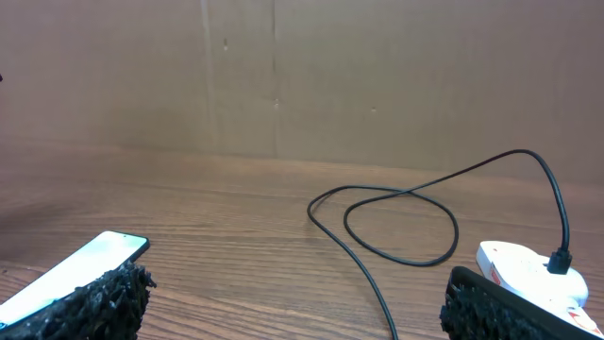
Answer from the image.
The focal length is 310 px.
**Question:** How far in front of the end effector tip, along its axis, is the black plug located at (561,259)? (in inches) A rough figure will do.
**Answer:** 5 in

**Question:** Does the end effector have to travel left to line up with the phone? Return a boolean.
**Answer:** true

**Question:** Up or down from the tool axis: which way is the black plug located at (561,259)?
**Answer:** down

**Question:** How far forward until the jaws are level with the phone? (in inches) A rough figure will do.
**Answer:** 9 in

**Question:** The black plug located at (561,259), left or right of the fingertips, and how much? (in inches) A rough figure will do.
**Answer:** right 9 in

